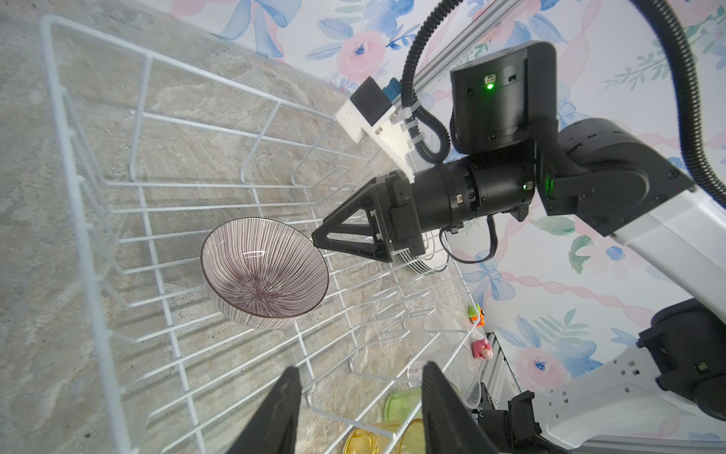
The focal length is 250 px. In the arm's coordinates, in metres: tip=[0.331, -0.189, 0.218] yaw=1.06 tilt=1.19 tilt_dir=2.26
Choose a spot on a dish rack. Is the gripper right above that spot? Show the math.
Dish rack: at (190, 371)
Going straight down, the gripper lands at: (194, 400)
Gap right in the image ≈ -0.009 m
Gap up in the image ≈ 0.021 m
Image right, in the arm's axes = (cos(yaw), sin(yaw)) = (cos(1.06), sin(1.06)) = (0.489, 0.872)
Image up, in the arm's axes = (-sin(yaw), cos(yaw)) = (-0.872, 0.489)
Move = gap right × image right + gap up × image up = -0.009 × (0.489, 0.872) + 0.021 × (-0.872, 0.489) = (-0.023, 0.002) m
New position = tip + move = (0.331, -0.189) + (-0.023, 0.002) = (0.308, -0.187) m
Distance to move = √((-0.023)² + 0.002²) = 0.023 m
Lined up (within 0.02 m)? 0.023 ≥ 0.02, so no
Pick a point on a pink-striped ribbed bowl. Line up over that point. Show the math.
Pink-striped ribbed bowl: at (263, 265)
Going straight down, the gripper lands at: (194, 400)
Gap right in the image ≈ 0.020 m
Gap up in the image ≈ 0.111 m
Image right, in the arm's axes = (cos(yaw), sin(yaw)) = (cos(1.06), sin(1.06)) = (0.489, 0.872)
Image up, in the arm's axes = (-sin(yaw), cos(yaw)) = (-0.872, 0.489)
Move = gap right × image right + gap up × image up = 0.020 × (0.489, 0.872) + 0.111 × (-0.872, 0.489) = (-0.087, 0.072) m
New position = tip + move = (0.331, -0.189) + (-0.087, 0.072) = (0.244, -0.117) m
Distance to move = √((-0.087)² + 0.072²) = 0.113 m
Already lined up (within 0.02 m)? 0.113 ≥ 0.02, so no
